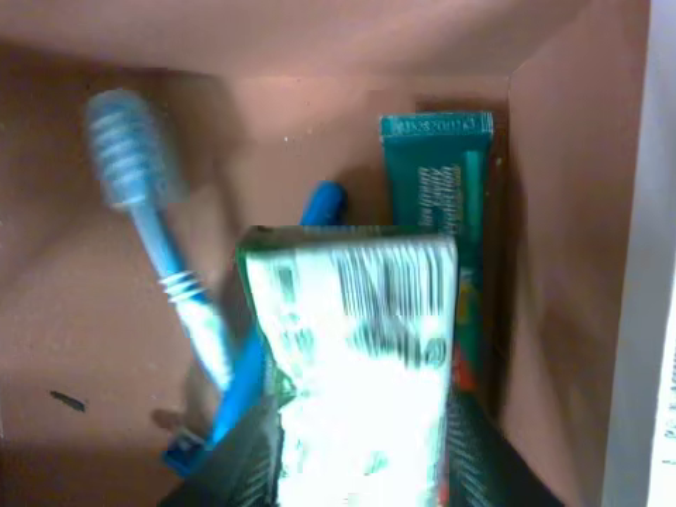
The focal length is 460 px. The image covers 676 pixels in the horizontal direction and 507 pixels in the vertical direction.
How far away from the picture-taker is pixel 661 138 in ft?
0.217

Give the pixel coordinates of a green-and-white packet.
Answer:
[355, 338]

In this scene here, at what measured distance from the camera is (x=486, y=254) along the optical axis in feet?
0.505

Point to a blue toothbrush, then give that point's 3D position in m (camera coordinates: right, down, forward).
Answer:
(158, 241), at (-0.063, -0.004, 0.161)

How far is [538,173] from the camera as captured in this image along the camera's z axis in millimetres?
121

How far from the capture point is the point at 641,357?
7.2 cm

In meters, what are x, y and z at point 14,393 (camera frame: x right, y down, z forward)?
(-0.126, 0.055, 0.179)

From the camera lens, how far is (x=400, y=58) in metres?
0.131

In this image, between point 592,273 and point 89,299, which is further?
point 89,299

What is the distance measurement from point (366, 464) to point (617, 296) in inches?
2.44

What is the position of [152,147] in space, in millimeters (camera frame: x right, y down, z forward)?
(-61, -35, 150)

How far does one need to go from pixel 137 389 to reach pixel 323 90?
5.10 inches

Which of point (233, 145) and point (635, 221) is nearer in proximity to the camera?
point (635, 221)

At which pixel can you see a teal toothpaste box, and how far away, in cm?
(440, 211), 14.1 cm

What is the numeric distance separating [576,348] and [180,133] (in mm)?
138

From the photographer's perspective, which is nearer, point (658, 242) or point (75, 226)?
point (658, 242)

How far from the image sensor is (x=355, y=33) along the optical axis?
111mm

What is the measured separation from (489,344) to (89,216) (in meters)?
0.150

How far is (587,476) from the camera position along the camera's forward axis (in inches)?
3.52

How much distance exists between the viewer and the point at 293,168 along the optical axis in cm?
15.7
